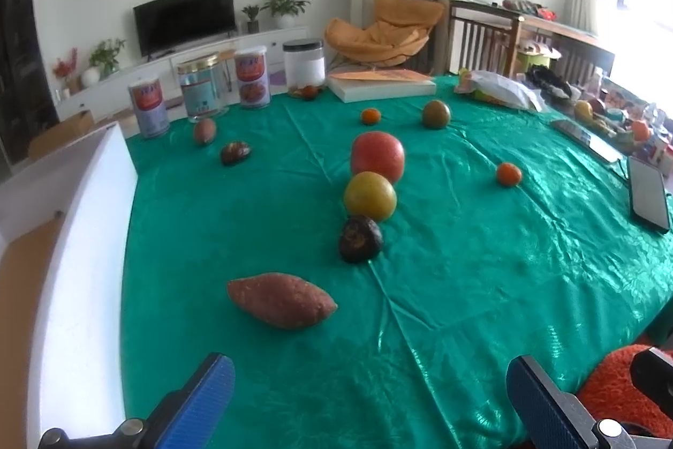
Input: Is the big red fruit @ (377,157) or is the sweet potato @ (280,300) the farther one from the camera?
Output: big red fruit
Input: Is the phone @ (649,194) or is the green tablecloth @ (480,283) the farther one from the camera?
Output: phone
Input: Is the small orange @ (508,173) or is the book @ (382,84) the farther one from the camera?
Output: book
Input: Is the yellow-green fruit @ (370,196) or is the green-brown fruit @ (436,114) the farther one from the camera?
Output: green-brown fruit
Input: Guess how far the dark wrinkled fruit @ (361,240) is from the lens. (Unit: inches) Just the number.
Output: 11.5
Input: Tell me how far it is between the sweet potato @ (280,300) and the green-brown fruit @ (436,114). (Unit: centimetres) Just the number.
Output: 40.8
